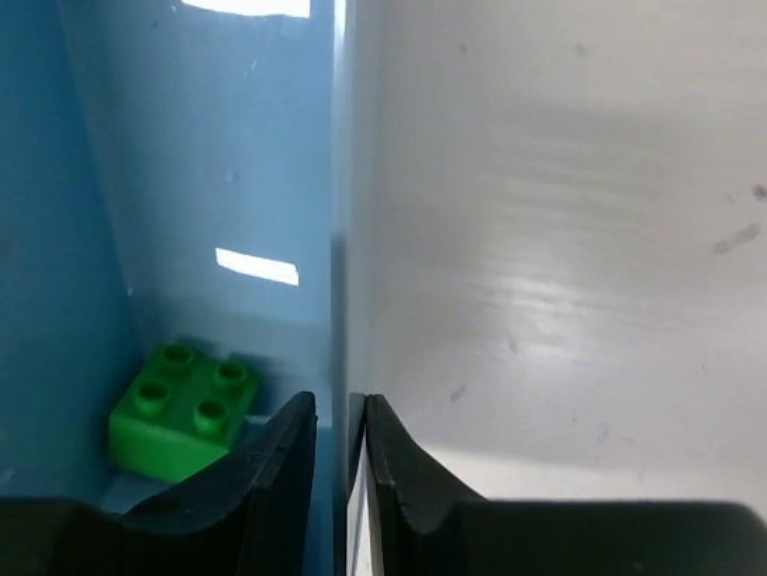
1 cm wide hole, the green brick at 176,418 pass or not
No
